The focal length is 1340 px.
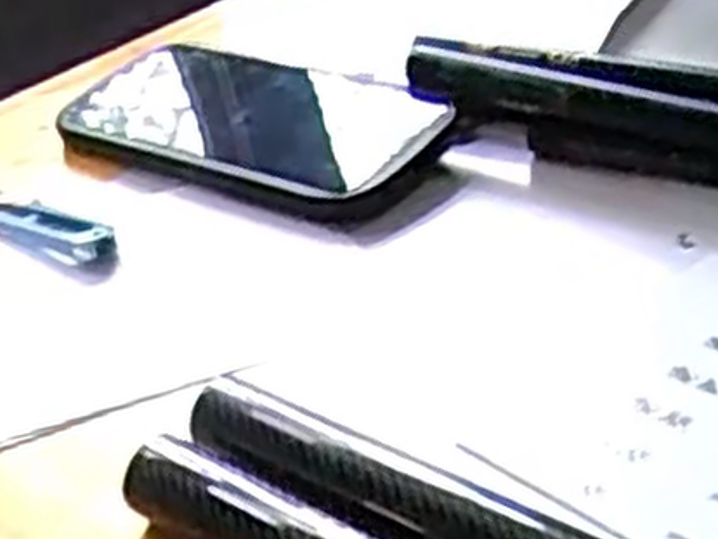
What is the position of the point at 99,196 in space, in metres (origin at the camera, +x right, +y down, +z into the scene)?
(-0.101, -0.028, 0.524)

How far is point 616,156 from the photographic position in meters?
0.491

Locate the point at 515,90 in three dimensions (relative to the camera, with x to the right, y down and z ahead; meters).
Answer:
(0.059, -0.068, 0.505)

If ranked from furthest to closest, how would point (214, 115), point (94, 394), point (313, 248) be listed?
1. point (214, 115)
2. point (313, 248)
3. point (94, 394)

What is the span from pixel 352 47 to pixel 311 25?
2.8 centimetres

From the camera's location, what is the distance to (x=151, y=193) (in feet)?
1.684

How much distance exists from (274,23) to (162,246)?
0.872 ft

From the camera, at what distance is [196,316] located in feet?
1.429

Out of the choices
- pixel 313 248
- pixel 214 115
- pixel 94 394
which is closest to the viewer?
pixel 94 394

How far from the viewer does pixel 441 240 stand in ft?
1.567

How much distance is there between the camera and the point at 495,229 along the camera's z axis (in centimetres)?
47.6

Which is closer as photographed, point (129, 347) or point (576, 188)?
point (129, 347)

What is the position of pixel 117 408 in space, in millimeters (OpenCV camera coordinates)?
(-72, 41, 401)

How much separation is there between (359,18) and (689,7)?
19.0cm

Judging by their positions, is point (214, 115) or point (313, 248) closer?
point (313, 248)

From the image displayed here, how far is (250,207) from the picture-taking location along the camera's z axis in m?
0.489

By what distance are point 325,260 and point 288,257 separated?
13mm

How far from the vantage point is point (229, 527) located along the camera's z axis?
0.335 m

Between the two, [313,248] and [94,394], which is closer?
[94,394]

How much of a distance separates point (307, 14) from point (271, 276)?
0.998ft

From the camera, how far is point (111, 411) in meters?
0.401

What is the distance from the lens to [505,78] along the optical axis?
507mm

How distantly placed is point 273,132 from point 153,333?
0.120 m
